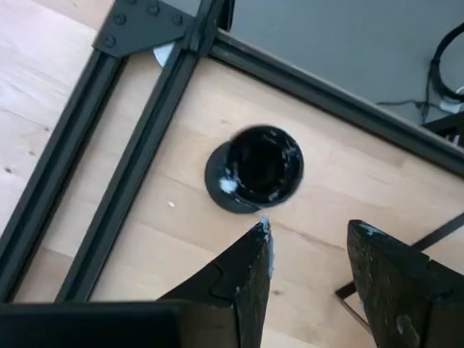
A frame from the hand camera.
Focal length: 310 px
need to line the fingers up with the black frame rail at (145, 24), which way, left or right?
Compared with the jaws, the black frame rail at (145, 24) is off to the left.

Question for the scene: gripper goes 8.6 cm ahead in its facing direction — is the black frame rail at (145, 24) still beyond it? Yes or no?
yes

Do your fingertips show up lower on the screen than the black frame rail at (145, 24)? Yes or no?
Yes.

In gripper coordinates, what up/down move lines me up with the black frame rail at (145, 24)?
The gripper's vertical error to the black frame rail at (145, 24), expressed in its own frame, is 8.7 cm up.

